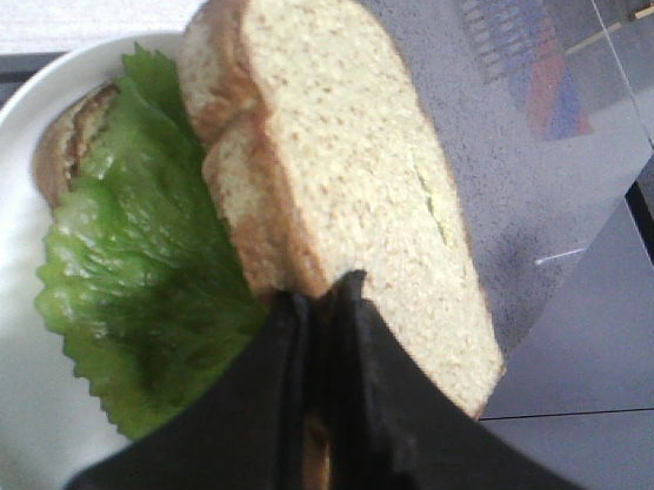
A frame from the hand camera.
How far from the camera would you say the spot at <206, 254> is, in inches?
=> 6
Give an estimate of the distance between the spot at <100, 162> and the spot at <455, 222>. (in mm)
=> 112
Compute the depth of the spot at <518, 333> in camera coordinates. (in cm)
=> 36
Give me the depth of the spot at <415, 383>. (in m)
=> 0.09
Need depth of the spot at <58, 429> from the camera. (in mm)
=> 153
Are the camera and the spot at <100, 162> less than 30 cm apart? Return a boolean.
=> True
